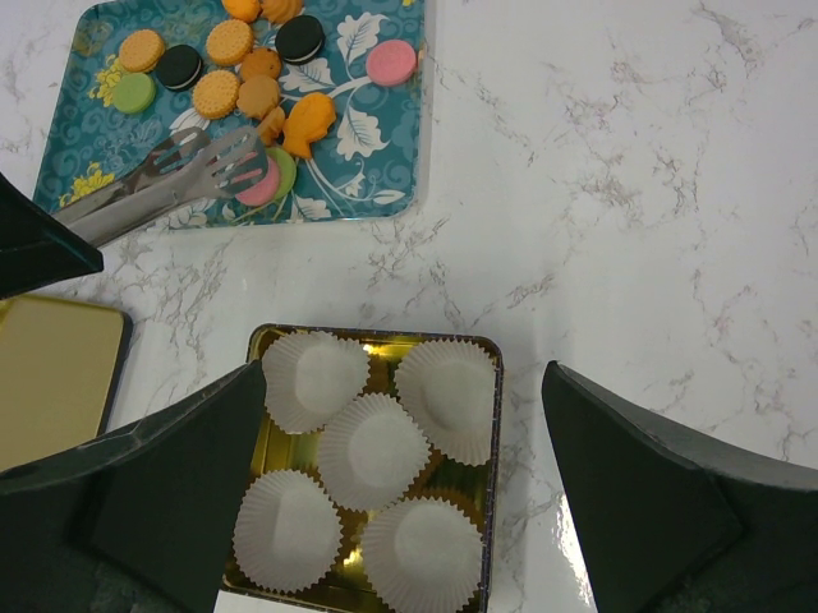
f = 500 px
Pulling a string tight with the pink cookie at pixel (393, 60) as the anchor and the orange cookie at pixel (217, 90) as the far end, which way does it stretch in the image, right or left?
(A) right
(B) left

B

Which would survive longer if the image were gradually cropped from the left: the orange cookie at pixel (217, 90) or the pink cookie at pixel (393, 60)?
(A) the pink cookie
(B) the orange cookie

A

